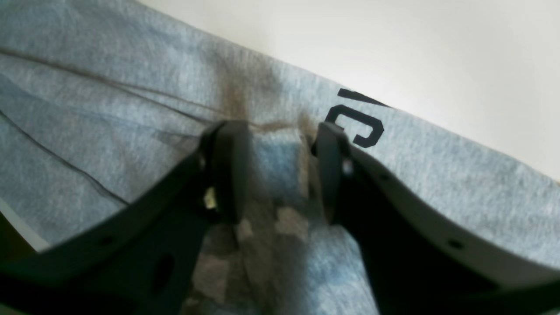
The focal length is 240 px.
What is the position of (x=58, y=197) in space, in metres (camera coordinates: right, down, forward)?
(-0.191, 0.034, 0.204)

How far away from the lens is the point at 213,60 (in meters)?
0.166

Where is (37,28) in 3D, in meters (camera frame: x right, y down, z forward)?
(-0.201, -0.108, 0.194)

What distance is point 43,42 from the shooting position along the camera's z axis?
0.194 m

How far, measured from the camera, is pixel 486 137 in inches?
5.54

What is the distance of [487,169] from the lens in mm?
142

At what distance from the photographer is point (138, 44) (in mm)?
178

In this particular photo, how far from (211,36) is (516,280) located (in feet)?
0.606

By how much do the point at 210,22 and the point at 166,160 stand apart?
104mm

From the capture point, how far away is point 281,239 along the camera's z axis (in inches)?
5.48

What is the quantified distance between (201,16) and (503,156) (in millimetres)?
211

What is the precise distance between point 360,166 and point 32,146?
0.274 meters

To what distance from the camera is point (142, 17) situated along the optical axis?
174 mm

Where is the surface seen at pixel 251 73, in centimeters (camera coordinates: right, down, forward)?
(-2.0, -5.7, 16.2)

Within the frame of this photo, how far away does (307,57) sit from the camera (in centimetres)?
15.5

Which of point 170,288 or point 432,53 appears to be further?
point 432,53

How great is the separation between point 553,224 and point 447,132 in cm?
8.1

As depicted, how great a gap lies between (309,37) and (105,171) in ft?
0.616

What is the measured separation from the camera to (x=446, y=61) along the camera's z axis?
140mm

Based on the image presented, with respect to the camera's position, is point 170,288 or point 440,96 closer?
point 170,288
